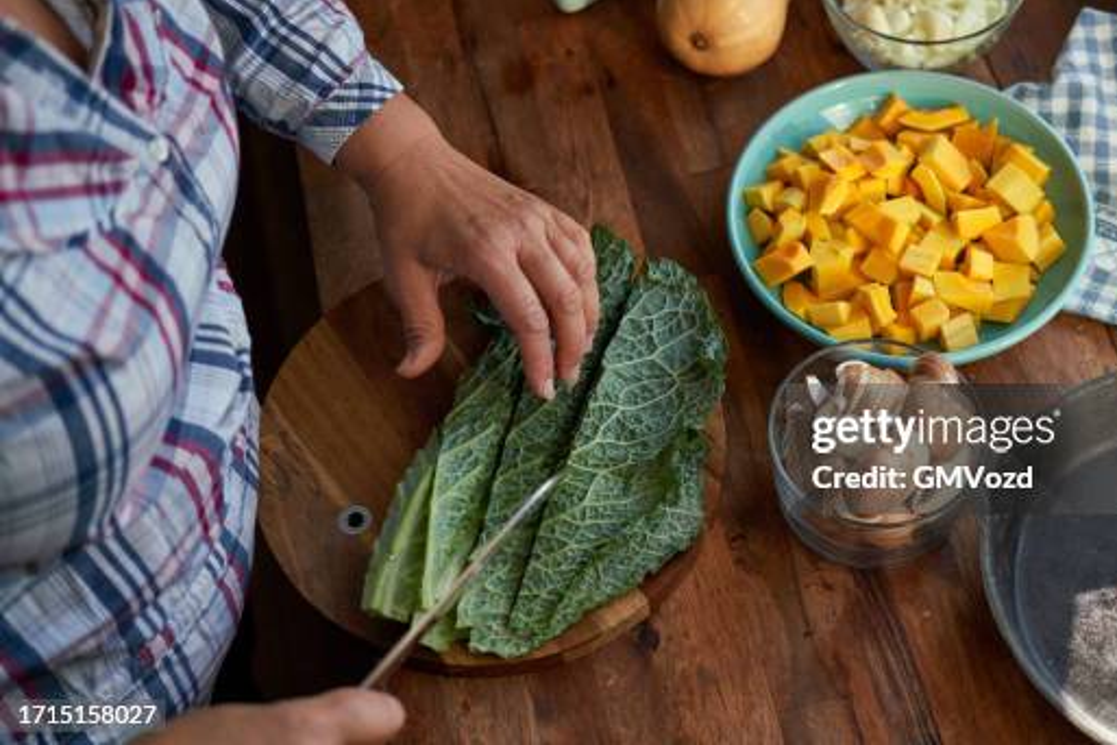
the teal ceramic bowl located at 924,96, width -> 24 cm
What would you say the width of the round wooden cutting board located at 364,462 is? -> 26 cm
What's the distance between the knife located at 456,587 and the teal ceramic bowl located at 924,96? -> 48 cm
Camera-wise, the knife located at 456,587 or the teal ceramic bowl located at 924,96, which is closer? -> the knife
